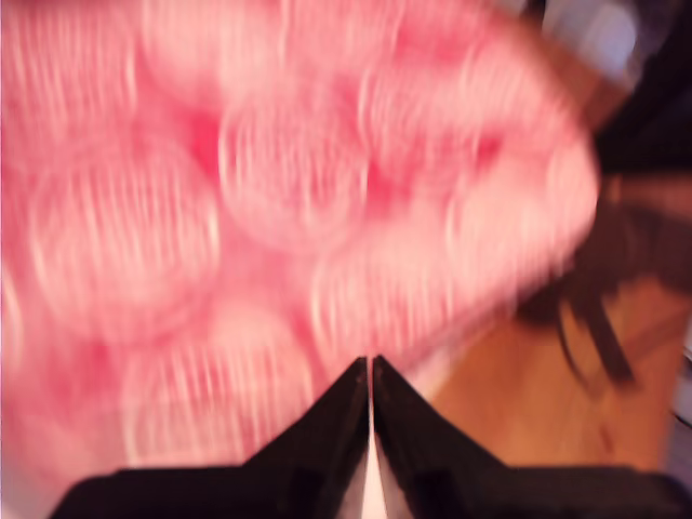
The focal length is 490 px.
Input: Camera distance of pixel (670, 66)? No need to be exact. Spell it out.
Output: twenty-three centimetres
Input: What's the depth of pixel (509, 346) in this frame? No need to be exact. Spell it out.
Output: twenty-eight centimetres
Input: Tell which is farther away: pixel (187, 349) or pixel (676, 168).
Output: pixel (676, 168)
